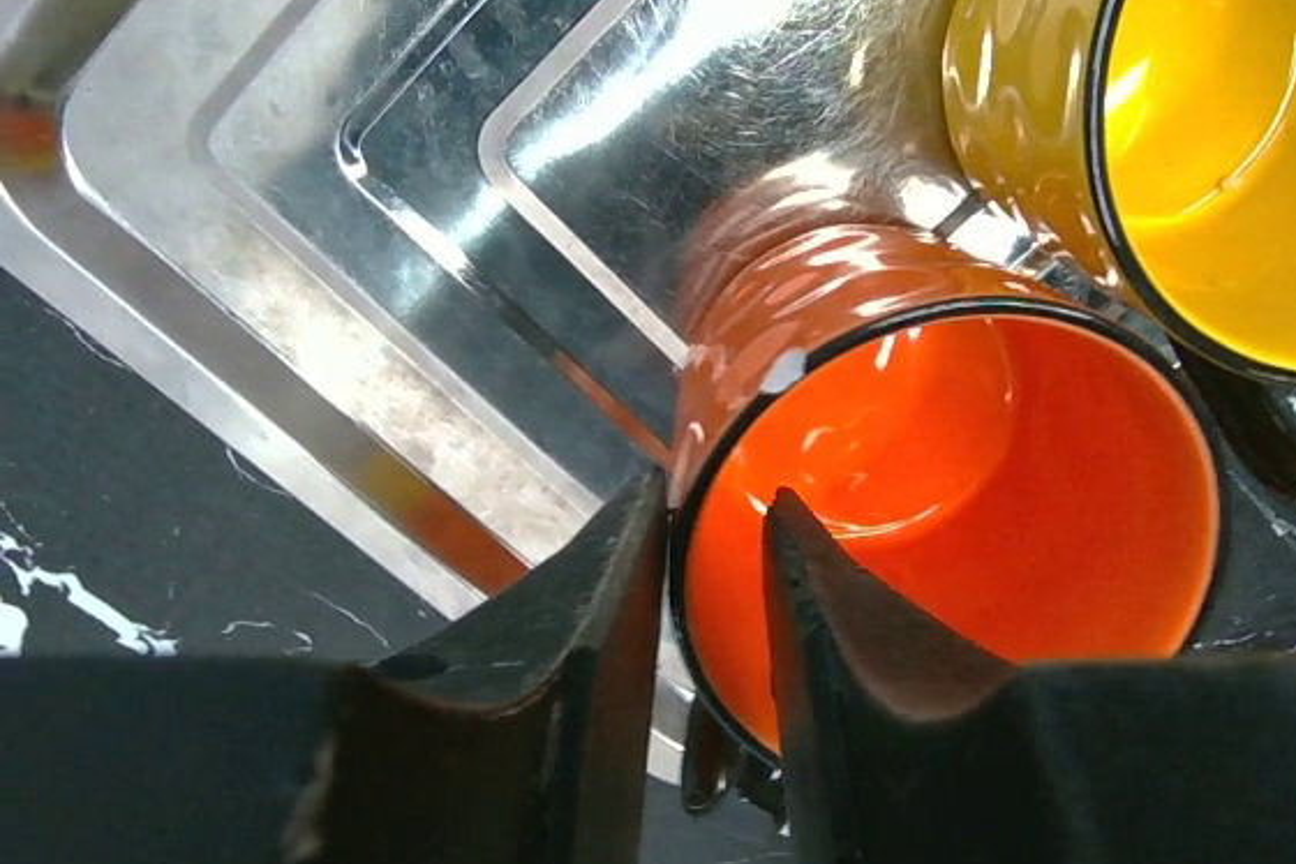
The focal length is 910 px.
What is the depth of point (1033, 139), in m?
0.14
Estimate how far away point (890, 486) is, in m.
0.22
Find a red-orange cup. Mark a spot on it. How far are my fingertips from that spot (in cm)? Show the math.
Where the fingertips would meet: at (711, 502), depth: about 14.9 cm
Red-orange cup: at (987, 440), depth: about 20.8 cm
Ahead = object depth - fingertip depth = 20.8 - 14.9 = 5.9 cm
Right of the fingertips: about 6.3 cm
Down from the fingertips: about -0.7 cm
Distance = sqrt(ahead^2 + right^2 + down^2) = sqrt(5.9^2 + 6.3^2 + (-0.7)^2) = 8.7 cm
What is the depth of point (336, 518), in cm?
21.6
